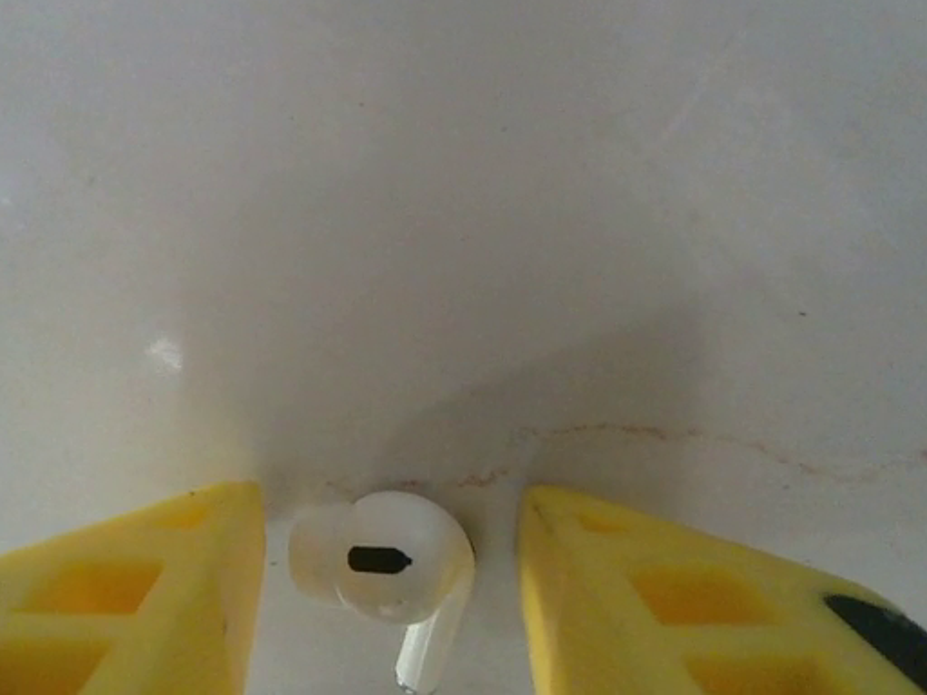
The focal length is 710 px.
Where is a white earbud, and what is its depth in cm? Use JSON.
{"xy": [382, 558], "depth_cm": 8.3}
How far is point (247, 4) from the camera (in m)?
0.07
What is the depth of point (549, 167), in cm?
7.6
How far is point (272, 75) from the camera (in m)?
0.08
